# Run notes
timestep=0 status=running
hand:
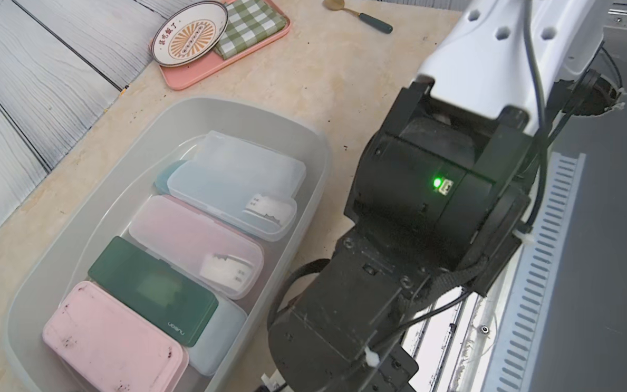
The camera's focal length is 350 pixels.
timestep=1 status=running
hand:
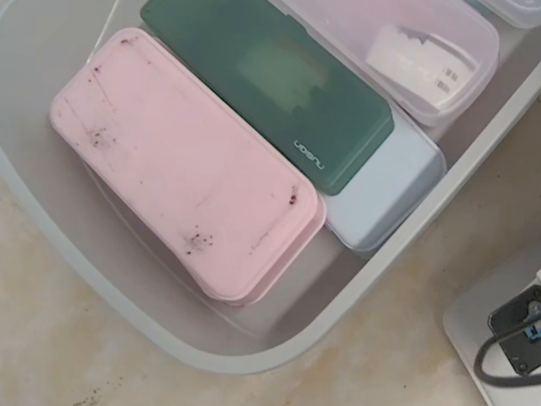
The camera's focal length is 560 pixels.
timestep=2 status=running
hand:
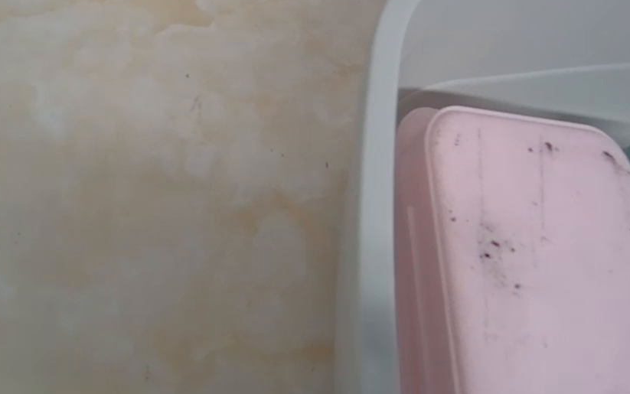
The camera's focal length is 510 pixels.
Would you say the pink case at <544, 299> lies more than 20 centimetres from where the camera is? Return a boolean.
False
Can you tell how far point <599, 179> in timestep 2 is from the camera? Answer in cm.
19.4 centimetres.
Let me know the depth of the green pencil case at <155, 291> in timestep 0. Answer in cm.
43.4 centimetres.
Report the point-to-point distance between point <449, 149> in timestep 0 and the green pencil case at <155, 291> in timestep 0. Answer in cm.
38.9 centimetres.
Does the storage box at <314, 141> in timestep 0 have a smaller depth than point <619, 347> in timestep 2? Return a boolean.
False
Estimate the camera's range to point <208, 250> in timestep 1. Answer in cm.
36.6 centimetres.
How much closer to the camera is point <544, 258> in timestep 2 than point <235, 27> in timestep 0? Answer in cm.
57.1 centimetres.
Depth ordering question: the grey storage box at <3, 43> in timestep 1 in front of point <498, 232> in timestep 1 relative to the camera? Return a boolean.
False
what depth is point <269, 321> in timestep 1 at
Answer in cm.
38.9 centimetres.
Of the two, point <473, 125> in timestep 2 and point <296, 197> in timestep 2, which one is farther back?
Point <296, 197> in timestep 2.
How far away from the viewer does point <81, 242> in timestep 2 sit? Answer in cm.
18.8 centimetres.
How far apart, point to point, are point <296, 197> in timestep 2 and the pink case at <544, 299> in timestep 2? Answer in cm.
9.8 centimetres.
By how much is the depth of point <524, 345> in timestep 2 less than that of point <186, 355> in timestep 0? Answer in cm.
23.9 centimetres.
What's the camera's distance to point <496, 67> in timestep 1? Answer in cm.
36.4 centimetres.
